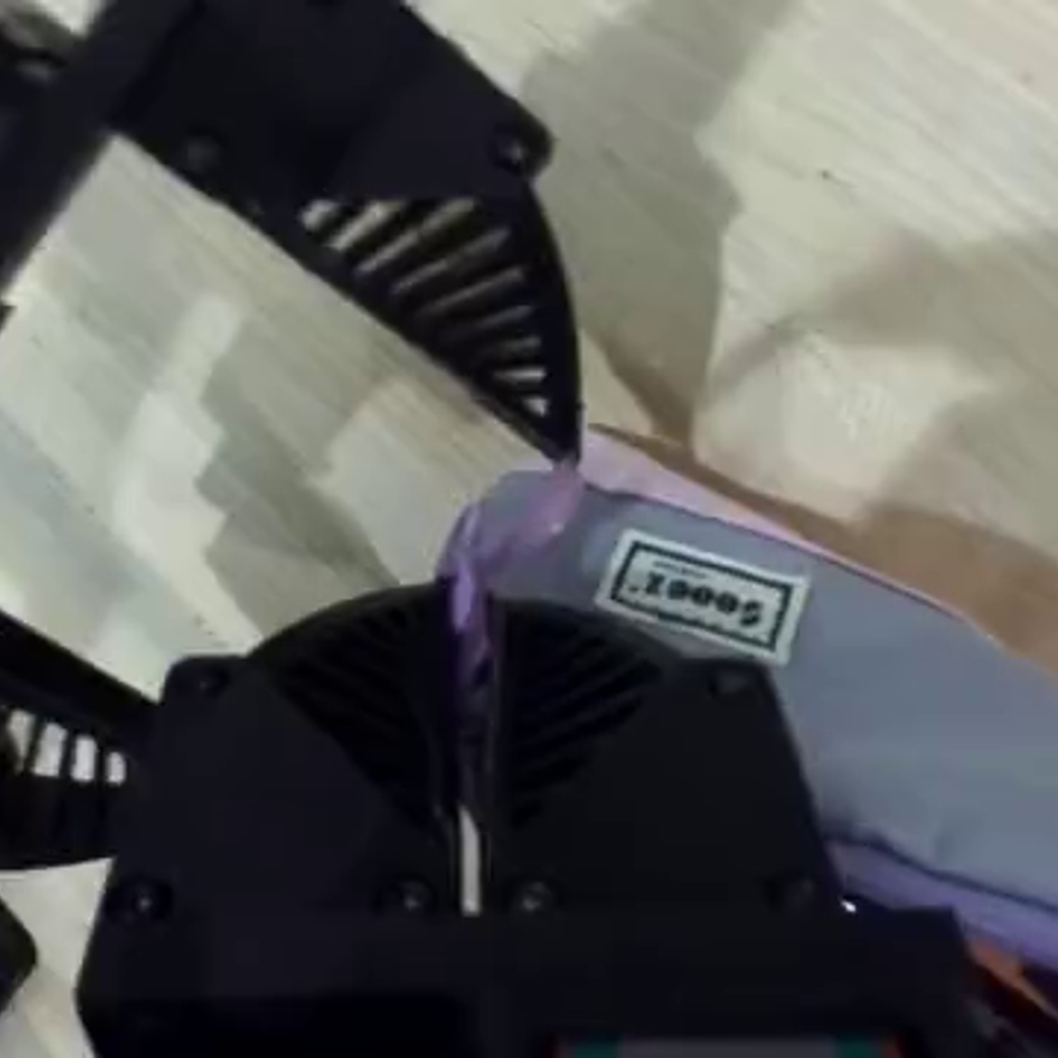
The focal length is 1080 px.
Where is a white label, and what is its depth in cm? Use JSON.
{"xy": [686, 589], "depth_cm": 20.8}
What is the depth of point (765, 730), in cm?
15.1
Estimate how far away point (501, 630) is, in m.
0.176
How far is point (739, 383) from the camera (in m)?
0.264
